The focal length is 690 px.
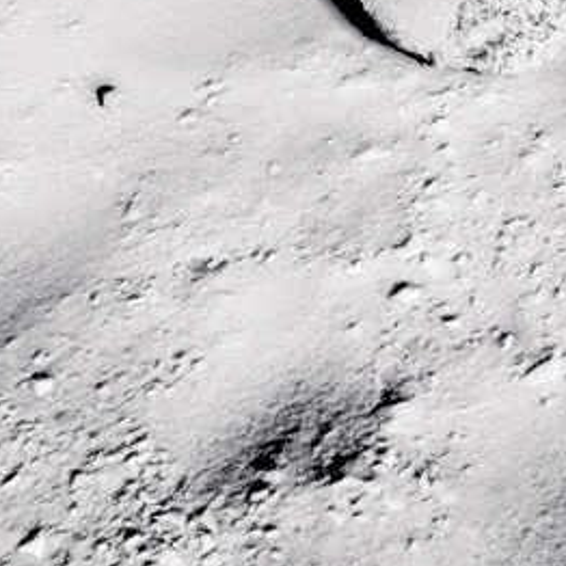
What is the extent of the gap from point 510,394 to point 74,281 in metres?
1.57

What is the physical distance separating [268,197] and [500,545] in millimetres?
1556

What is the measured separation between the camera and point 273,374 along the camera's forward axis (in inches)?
88.3

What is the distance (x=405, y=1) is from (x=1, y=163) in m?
1.75

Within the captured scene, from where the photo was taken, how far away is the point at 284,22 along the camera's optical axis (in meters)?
3.33

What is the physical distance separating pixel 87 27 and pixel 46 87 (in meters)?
0.42

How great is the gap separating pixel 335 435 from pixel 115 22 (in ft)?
7.90

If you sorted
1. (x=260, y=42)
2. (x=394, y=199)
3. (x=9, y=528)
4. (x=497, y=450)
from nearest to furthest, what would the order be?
(x=497, y=450) → (x=9, y=528) → (x=394, y=199) → (x=260, y=42)

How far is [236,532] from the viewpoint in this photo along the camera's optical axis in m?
1.95

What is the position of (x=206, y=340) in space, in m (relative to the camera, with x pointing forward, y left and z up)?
(2.38, 0.23, -0.20)

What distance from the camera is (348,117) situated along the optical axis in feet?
9.58

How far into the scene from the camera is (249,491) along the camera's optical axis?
2.02 meters

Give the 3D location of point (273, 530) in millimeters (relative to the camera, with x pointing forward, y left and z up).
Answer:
(1929, 17, -698)

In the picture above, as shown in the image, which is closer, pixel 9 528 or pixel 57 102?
pixel 9 528

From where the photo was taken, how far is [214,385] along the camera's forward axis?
227 centimetres

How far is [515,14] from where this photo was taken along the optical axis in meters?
2.77

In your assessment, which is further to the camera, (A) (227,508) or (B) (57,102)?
(B) (57,102)

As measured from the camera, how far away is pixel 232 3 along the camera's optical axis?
3.46 meters

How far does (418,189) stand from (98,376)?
1292 mm

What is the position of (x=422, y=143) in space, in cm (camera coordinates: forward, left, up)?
(275, -57, 54)

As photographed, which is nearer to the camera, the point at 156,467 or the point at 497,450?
the point at 497,450

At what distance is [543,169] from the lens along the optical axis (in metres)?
2.54

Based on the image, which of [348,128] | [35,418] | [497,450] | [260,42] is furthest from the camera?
[260,42]
